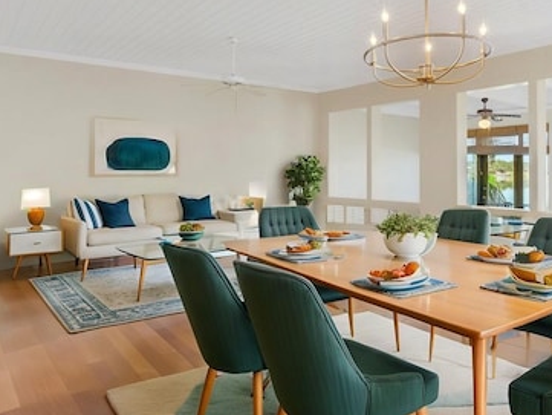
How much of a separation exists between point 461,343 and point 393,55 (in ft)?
11.3

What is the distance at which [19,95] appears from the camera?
5.76 meters

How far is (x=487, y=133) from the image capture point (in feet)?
29.6

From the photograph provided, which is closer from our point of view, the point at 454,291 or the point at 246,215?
the point at 454,291

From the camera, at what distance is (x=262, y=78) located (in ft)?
24.0

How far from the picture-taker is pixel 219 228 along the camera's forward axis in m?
6.27

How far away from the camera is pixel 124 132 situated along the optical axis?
642cm

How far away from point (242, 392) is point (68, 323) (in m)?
1.81

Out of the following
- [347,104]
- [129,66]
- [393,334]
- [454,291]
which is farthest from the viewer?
[347,104]

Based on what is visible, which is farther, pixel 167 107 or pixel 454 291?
pixel 167 107

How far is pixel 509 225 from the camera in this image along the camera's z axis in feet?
16.0

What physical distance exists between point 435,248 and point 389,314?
1.52 meters

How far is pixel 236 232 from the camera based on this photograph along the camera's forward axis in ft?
20.8

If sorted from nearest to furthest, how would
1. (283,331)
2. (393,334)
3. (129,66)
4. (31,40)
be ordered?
(283,331)
(393,334)
(31,40)
(129,66)

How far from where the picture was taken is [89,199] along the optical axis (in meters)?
6.24

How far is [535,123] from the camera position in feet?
16.3

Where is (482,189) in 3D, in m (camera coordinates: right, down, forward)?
(3.37, -0.31, 7.69)

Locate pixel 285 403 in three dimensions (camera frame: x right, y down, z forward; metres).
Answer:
(0.03, 0.62, 1.62)

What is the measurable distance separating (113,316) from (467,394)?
270cm

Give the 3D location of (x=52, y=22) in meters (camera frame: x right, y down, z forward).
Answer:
(-2.13, -1.78, 4.59)

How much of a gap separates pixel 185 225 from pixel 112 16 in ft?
6.71

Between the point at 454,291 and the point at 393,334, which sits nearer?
the point at 454,291

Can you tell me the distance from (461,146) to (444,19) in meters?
2.09
